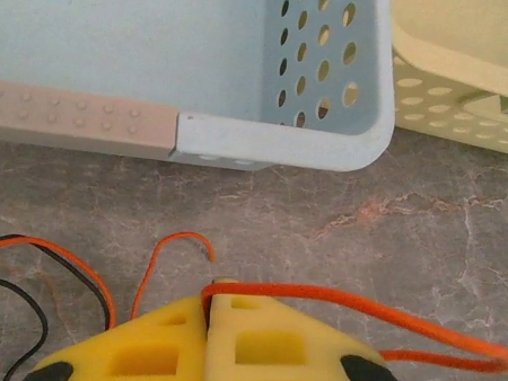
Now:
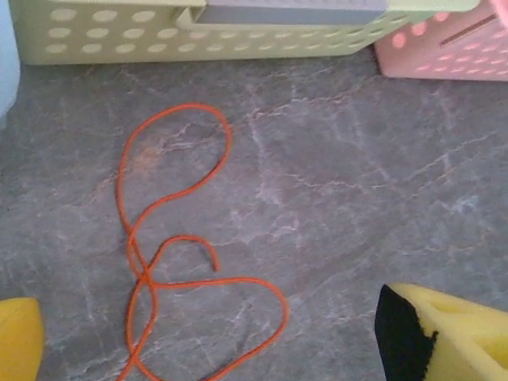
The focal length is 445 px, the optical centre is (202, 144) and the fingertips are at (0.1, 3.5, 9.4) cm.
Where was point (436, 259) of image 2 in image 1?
out of view
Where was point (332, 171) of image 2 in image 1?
out of view
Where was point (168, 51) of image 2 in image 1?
[420, 121]
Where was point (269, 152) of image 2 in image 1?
[477, 241]
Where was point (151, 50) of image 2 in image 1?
[407, 117]
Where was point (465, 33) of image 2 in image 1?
out of view
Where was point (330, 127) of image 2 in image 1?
out of view
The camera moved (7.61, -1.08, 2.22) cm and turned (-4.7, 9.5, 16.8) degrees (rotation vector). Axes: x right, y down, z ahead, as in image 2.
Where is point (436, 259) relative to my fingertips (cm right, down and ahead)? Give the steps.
Same point in image 1: out of view, so can't triangulate
Depth ≈ 25.8 cm
Right of the camera ≈ 13.7 cm
Down from the camera ≈ 6.8 cm
Offset = (right, down, depth) - fingertips = (13.7, 6.8, 25.8) - (0.1, 3.5, 9.4) = (13.6, 3.3, 16.4) cm
Between the fingers? no
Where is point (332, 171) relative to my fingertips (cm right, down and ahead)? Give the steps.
Same point in image 1: out of view, so can't triangulate
Depth ≈ 24.7 cm
Right of the camera = (x - centre x) · depth / focal length = (332 - 202) · 24.7 / 445 = 7.2 cm
Down from the camera = (y - centre y) · depth / focal length = (171 - 144) · 24.7 / 445 = 1.5 cm
Offset = (right, down, depth) - fingertips = (7.2, 1.5, 24.7) - (0.1, 3.5, 9.4) = (7.1, -2.0, 15.3) cm
Between the fingers? no
